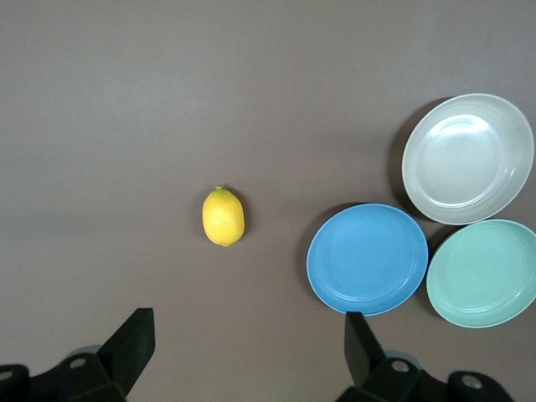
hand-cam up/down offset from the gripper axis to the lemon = Up by 31 mm.
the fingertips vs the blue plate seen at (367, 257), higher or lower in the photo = Lower.
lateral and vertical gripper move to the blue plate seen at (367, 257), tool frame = Right by 172 mm, down by 60 mm.
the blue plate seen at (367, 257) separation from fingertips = 419 mm.
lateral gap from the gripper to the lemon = Left by 60 mm.
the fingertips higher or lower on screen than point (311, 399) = Higher.
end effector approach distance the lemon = 309 mm.
